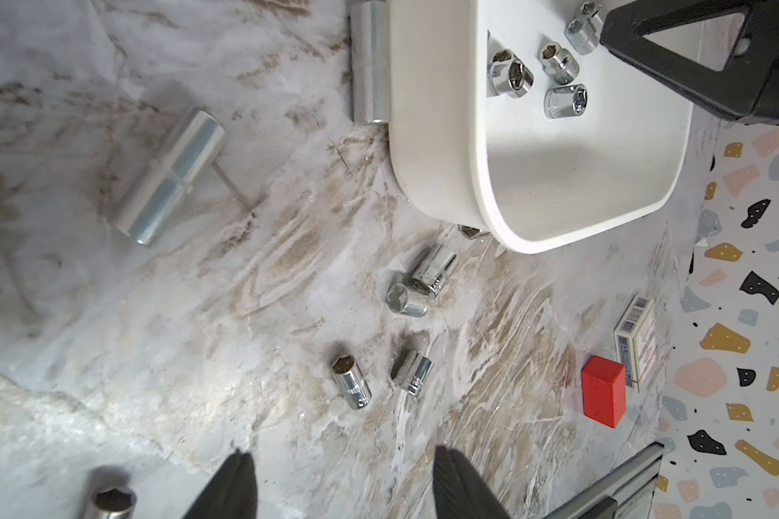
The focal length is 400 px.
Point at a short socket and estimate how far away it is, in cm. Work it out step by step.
Pixel: (351, 383)
Endpoints: (338, 358), (364, 406)
Apparent span = √((364 − 338)² + (406 − 358)²) = 55 px
Real span ≈ 2.6 cm
Depth = focal length × real span ÷ apparent span = 400 × 2.6 ÷ 55 = 18.9 cm
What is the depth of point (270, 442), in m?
0.188
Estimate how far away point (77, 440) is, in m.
0.140
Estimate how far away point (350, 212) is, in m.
0.196
